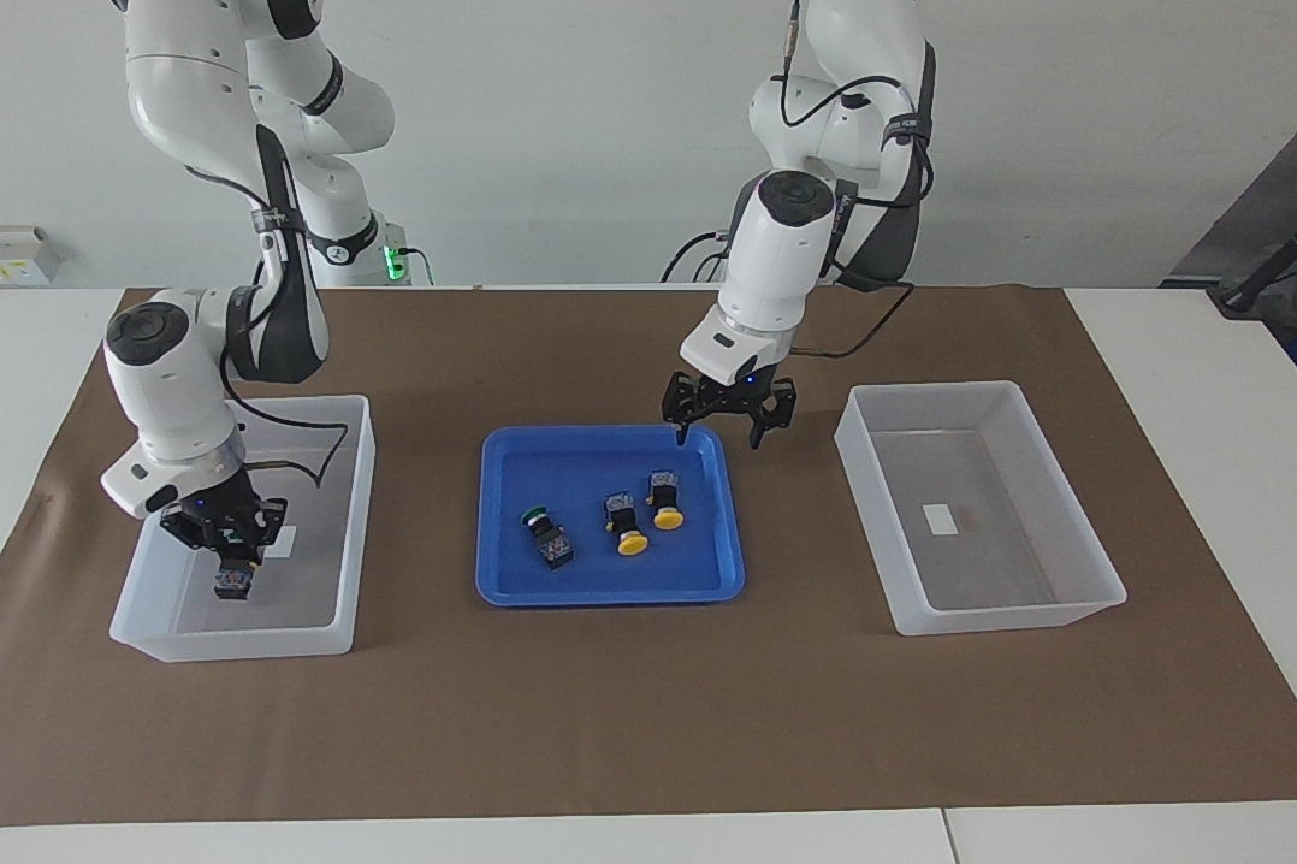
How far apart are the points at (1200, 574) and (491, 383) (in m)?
0.99
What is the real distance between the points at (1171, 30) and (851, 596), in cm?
153.7
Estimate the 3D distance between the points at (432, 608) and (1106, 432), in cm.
100.5
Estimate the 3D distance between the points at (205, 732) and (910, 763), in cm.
78.2
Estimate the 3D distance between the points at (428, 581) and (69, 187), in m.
1.52
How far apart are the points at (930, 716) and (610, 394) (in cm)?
58.8
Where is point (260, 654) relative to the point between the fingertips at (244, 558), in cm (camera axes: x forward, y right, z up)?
-3.9, 3.6, -10.5
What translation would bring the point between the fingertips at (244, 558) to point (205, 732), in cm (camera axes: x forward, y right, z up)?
-8.5, -0.6, -17.8
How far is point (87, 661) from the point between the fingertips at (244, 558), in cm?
20.3
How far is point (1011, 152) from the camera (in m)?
1.81
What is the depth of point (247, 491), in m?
0.81
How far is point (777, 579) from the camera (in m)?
0.94
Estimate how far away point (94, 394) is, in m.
1.09
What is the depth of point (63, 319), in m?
1.18
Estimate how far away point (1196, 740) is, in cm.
84.7
